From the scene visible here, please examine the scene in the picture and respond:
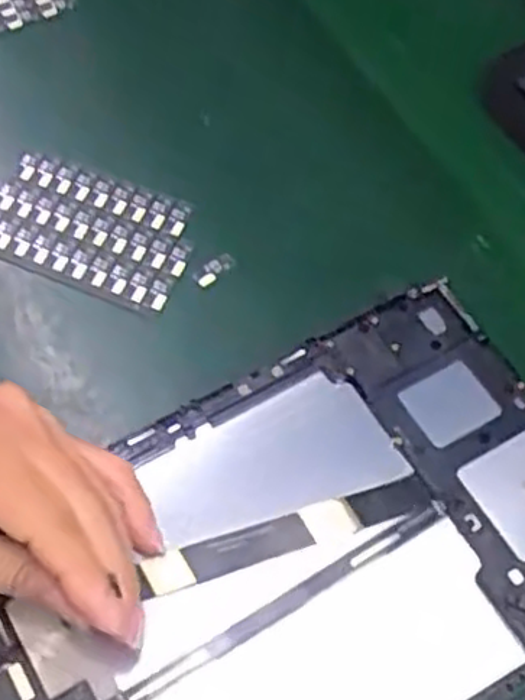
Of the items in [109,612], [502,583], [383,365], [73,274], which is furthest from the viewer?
[73,274]

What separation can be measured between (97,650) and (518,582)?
0.499 feet

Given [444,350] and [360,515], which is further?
[444,350]

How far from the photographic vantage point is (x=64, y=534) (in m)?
0.275

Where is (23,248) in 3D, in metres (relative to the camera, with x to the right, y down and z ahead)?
(-0.112, -0.048, 0.422)

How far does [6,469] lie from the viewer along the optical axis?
27.6cm

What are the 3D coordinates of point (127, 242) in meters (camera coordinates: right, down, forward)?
(-0.063, -0.050, 0.425)

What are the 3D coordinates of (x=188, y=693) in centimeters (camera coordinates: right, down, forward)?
(-3.3, 15.6, 40.1)

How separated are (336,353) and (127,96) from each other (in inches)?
18.91

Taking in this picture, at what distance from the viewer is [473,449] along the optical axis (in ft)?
1.155

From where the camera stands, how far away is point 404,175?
509 millimetres

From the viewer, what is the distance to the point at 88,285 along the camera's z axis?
0.414 m

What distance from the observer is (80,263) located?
0.417m

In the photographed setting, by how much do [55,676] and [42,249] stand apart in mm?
199

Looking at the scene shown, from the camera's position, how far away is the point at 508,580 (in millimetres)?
325

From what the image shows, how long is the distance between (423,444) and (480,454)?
2.2 cm

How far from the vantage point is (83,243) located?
424 mm

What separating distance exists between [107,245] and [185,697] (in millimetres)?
212

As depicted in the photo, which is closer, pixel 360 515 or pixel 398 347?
pixel 360 515

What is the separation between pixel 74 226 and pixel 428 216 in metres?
0.194

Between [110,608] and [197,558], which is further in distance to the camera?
[197,558]

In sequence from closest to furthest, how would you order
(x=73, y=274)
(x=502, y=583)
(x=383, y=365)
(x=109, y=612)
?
(x=109, y=612)
(x=502, y=583)
(x=383, y=365)
(x=73, y=274)

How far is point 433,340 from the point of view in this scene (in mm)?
372
